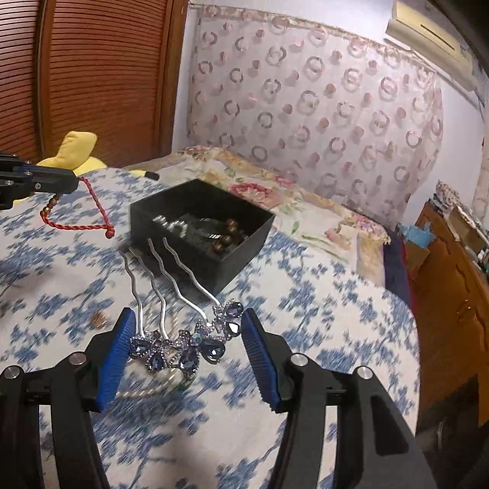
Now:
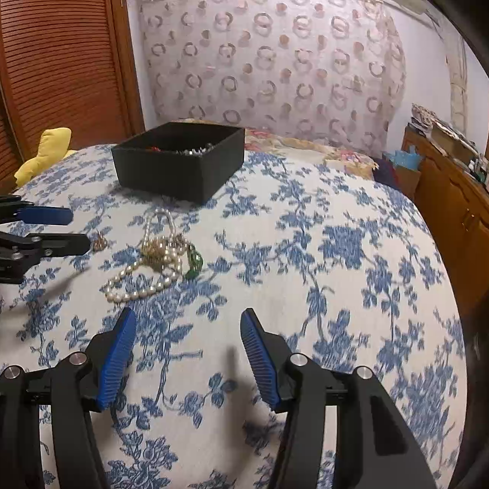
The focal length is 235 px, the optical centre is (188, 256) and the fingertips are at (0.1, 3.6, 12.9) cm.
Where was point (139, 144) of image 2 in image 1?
[160, 202]
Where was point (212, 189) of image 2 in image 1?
[224, 283]
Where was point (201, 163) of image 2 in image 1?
[221, 267]
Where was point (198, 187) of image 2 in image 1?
[210, 282]
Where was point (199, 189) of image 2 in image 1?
[211, 285]
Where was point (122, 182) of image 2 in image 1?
[134, 241]
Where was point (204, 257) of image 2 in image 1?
[198, 370]
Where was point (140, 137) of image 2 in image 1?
[161, 195]
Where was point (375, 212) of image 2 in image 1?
[374, 332]
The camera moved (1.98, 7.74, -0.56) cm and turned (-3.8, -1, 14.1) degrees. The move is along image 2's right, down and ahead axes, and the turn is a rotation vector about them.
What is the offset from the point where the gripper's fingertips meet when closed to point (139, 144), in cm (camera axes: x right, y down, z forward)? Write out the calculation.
In image 1: (160, 202)
Lens distortion: too large to triangulate
Depth ~ 29.7 cm
Right of the camera ~ -6.9 cm
Down from the camera ~ -15.6 cm
Offset = (right, down, depth) - fingertips = (-6.9, -15.6, 29.7) - (0.1, 3.6, 12.9) = (-7.0, -19.2, 16.8) cm
Between the fingers? no
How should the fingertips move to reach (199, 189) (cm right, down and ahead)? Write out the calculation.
In image 1: (211, 285)
Lens distortion: small
Without the rotation = (211, 285) rotated by (3.8, 1, -14.1) degrees = (219, 263)
Disparity in y = 263 - 189 = 74 px
Pixels from centre = 263 - 256 = 7 px
Depth = (focal length * move down - pixels from centre * move ahead) / disparity = (235 * 7.74 - 7 * (-0.56)) / 74 = (1818.9 - (-3.92)) / 74 = 1822.82 / 74 = 24.6 cm
Right of the camera ~ 1.2 cm
Down from the camera ~ -7.2 cm
Offset = (right, down, depth) - fingertips = (1.2, -7.2, 24.6) - (0.1, 3.6, 12.9) = (1.1, -10.8, 11.7) cm
Between the fingers? no
